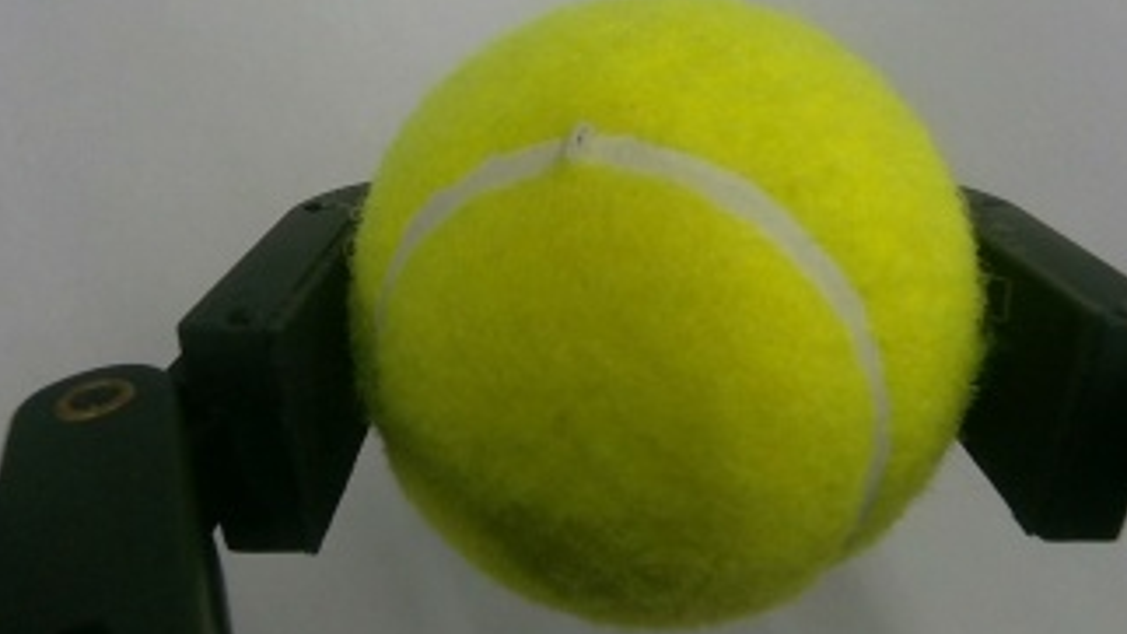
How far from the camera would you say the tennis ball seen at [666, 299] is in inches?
roughly 2.5 in
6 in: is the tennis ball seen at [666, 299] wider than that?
nope
